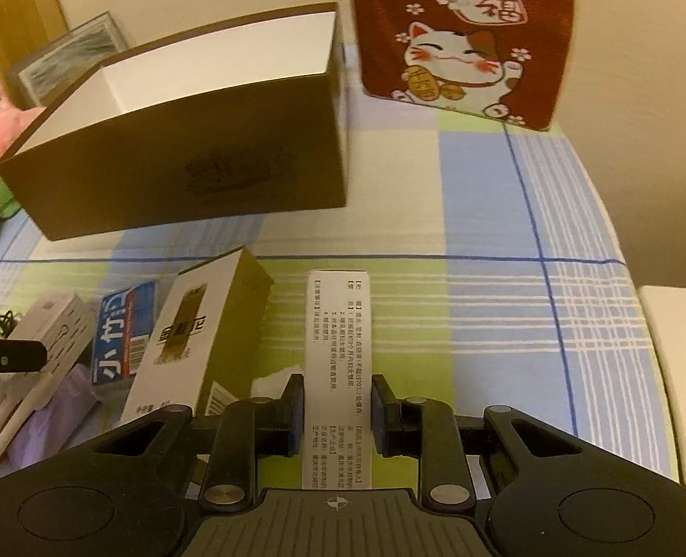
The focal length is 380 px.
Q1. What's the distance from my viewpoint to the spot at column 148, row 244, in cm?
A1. From the lens, the spot at column 148, row 244 is about 31.4 centimetres away.

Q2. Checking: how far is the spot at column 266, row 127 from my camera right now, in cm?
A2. The spot at column 266, row 127 is at a depth of 24.7 centimetres.

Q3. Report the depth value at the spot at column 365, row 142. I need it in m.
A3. Along the camera's viewing axis, the spot at column 365, row 142 is 0.365 metres out.

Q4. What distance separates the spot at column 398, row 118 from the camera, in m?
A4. The distance between the lens and the spot at column 398, row 118 is 0.389 metres.

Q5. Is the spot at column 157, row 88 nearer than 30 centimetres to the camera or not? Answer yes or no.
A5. No.

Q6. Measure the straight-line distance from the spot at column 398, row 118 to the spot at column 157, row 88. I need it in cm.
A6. In the real scene, the spot at column 398, row 118 and the spot at column 157, row 88 are separated by 33.1 centimetres, point to point.

